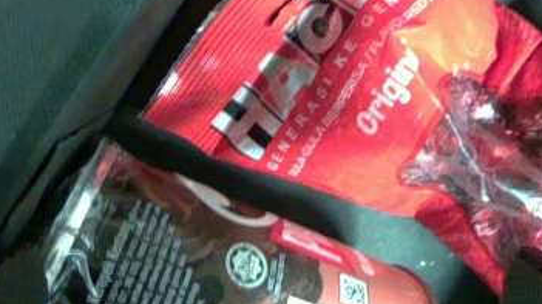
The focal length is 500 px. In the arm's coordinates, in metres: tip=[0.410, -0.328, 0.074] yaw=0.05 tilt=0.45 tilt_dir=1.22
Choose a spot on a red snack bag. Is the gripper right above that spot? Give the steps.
Red snack bag: at (355, 17)
Spot straight below the gripper: (245, 231)
Error right in the picture ≈ 0.032 m
Error up in the picture ≈ 0.053 m
Picture right, in the arm's axes = (cos(yaw), sin(yaw)) = (cos(0.05), sin(0.05)) = (0.999, 0.050)
Picture up, in the arm's axes = (-sin(yaw), cos(yaw)) = (-0.050, 0.999)
Move = error right × picture right + error up × picture up = 0.032 × (0.999, 0.050) + 0.053 × (-0.050, 0.999) = (0.029, 0.055) m
Target = tip + move = (0.410, -0.328) + (0.029, 0.055) = (0.439, -0.273) m
Distance to move = √(0.029² + 0.055²) = 0.062 m
Lined up (within 0.02 m)? 0.062 ≥ 0.02, so no
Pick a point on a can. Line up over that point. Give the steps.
Can: at (198, 286)
Spot straight below the gripper: (245, 231)
Error right in the picture ≈ -0.011 m
Error up in the picture ≈ -0.008 m
Picture right, in the arm's axes = (cos(yaw), sin(yaw)) = (cos(0.05), sin(0.05)) = (0.999, 0.050)
Picture up, in the arm's axes = (-sin(yaw), cos(yaw)) = (-0.050, 0.999)
Move = error right × picture right + error up × picture up = -0.011 × (0.999, 0.050) + (-0.008) × (-0.050, 0.999) = (-0.011, -0.009) m
Target = tip + move = (0.410, -0.328) + (-0.011, -0.009) = (0.399, -0.337) m
Distance to move = √((-0.011)² + (-0.009)²) = 0.014 m
Already lined up (within 0.02 m)? 0.014 < 0.02, so yes
